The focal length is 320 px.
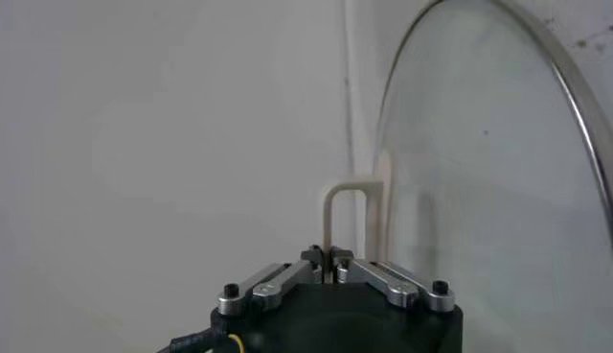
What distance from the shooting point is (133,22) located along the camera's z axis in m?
0.52

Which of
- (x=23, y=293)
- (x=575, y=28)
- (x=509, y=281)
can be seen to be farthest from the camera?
(x=23, y=293)

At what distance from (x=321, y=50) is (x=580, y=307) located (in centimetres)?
50.6

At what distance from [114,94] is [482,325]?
23.97 inches

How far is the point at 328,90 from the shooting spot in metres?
0.55

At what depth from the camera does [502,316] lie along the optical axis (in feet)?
0.50

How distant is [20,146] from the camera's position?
0.55 metres

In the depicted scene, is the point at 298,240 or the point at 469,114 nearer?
the point at 469,114

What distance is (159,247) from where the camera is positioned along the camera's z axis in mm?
581

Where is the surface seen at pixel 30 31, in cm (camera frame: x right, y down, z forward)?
(-46.4, -24.6, 51.9)

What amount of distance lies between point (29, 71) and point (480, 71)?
0.69 metres

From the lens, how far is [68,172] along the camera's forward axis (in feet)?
1.83

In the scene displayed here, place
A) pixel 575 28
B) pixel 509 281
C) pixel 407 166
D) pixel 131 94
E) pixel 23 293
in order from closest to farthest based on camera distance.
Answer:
pixel 575 28 < pixel 509 281 < pixel 407 166 < pixel 131 94 < pixel 23 293

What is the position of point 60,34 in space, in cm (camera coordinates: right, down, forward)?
(-41.5, -24.2, 51.9)

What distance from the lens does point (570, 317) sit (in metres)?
0.11

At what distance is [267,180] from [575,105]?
0.49 m

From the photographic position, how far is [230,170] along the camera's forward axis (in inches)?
22.14

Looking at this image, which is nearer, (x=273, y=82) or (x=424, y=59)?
(x=424, y=59)

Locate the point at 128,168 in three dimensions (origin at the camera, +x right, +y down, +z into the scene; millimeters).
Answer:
(-322, -20, 557)

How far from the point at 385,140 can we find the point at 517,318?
0.21 m

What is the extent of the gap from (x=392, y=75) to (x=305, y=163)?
0.987 ft

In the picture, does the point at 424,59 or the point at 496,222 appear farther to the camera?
the point at 424,59

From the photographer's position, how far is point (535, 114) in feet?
0.39
